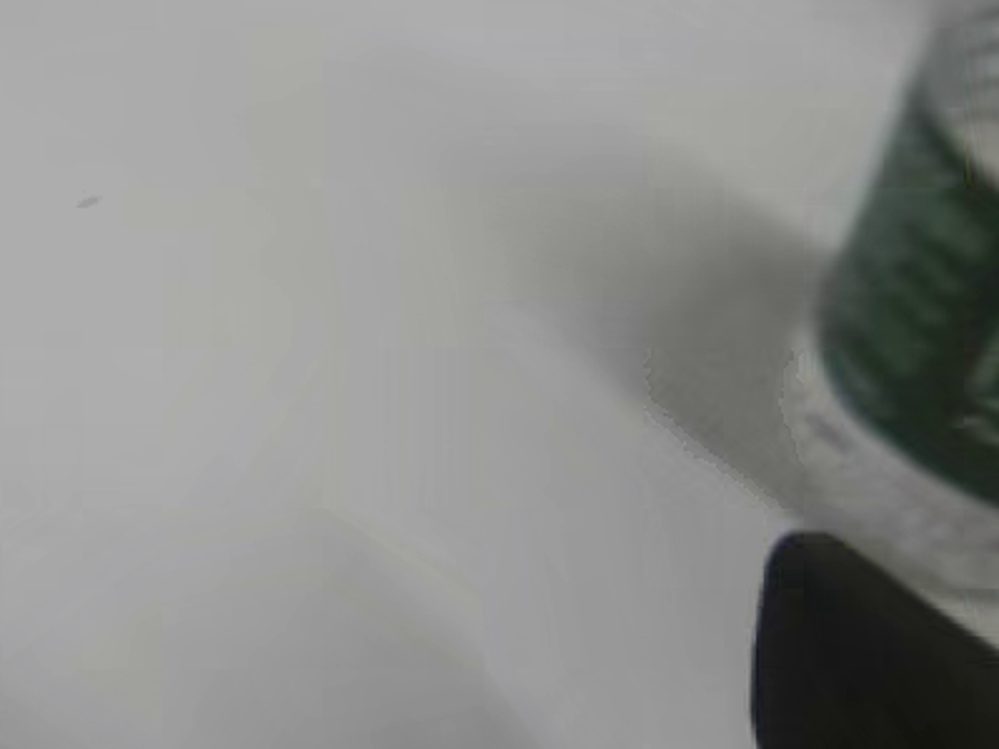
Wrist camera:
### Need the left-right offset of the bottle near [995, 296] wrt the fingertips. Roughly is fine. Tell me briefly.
Just about 79mm right.

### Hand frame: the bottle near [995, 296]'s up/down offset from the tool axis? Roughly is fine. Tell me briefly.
18mm up.

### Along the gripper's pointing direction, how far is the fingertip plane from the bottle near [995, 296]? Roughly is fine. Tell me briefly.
Close to 41mm.

